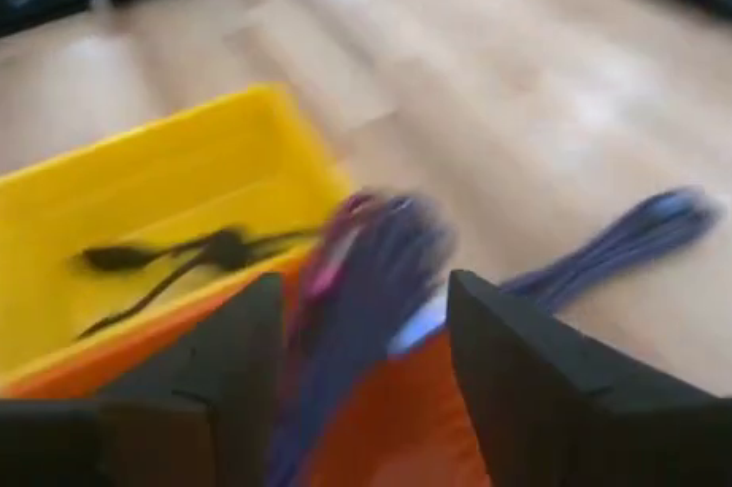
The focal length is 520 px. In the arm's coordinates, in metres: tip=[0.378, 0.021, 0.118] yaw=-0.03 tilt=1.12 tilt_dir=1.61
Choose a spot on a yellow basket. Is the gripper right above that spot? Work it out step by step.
Yellow basket: pixel (223, 167)
Going straight down, the gripper lands at: (389, 455)
Error right in the picture ≈ -0.077 m
Error up in the picture ≈ 0.148 m
Picture right, in the arm's axes = (cos(yaw), sin(yaw)) = (cos(-0.03), sin(-0.03)) = (1.000, -0.030)
Picture up, in the arm's axes = (-sin(yaw), cos(yaw)) = (0.030, 1.000)
Move = error right × picture right + error up × picture up = -0.077 × (1.000, -0.030) + 0.148 × (0.030, 1.000) = (-0.073, 0.150) m
New position = tip + move = (0.378, 0.021) + (-0.073, 0.150) = (0.305, 0.171) m
Length of the move = √((-0.073)² + 0.150²) = 0.167 m
Lined up (within 0.02 m)? 0.167 ≥ 0.02, so no
